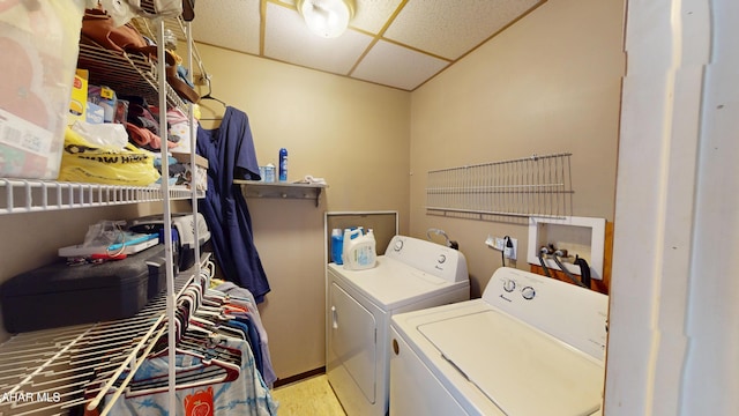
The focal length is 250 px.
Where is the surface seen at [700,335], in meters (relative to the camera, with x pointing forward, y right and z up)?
(0.24, 0.32, -0.12)

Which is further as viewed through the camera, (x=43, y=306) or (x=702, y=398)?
(x=43, y=306)

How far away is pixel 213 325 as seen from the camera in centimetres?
96

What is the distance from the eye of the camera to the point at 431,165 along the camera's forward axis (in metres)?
2.20

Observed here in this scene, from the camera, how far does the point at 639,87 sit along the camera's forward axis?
29 centimetres

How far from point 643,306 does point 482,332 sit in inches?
37.3

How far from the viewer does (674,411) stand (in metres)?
0.26

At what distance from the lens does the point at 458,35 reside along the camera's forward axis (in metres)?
1.61

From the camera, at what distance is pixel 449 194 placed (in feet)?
6.51

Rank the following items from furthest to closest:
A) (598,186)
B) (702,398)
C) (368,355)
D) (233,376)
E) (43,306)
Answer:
(368,355) > (598,186) > (233,376) > (43,306) > (702,398)

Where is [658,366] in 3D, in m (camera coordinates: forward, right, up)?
(0.27, 0.30, -0.17)

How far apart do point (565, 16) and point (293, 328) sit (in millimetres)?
2634

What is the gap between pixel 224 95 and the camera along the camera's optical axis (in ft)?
5.90

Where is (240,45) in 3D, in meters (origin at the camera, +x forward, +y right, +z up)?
(1.75, -0.89, 1.12)

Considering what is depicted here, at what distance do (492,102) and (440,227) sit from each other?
98cm

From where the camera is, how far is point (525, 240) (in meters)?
1.44

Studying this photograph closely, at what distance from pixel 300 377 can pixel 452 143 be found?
2261mm

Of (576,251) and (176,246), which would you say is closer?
(176,246)

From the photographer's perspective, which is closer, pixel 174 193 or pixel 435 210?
pixel 174 193

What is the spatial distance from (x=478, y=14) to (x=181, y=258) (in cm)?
194

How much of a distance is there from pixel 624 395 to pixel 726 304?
5.8 inches

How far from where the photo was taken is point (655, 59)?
0.27 meters

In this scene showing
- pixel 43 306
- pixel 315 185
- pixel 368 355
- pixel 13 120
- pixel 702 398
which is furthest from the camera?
pixel 315 185
